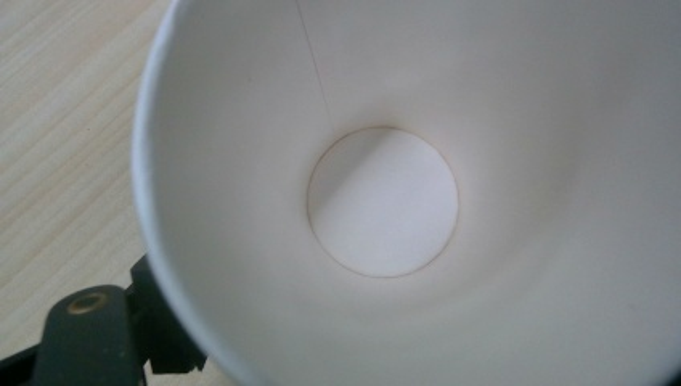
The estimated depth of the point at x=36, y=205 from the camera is five inches.
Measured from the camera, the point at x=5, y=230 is five inches away.
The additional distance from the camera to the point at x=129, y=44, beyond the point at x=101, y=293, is three inches.
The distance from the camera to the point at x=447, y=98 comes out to four inches.
